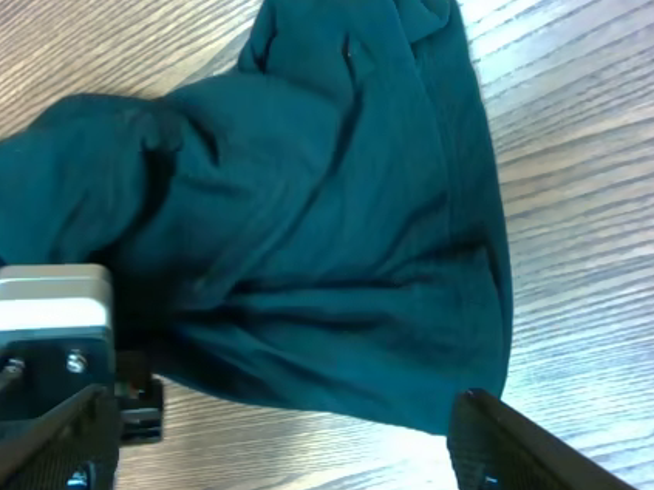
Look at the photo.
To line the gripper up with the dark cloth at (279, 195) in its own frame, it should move 0.4 cm to the left and 2.9 cm down.
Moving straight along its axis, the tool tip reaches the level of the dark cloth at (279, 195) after 19.4 cm.
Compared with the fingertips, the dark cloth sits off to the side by 0.4 cm to the left.
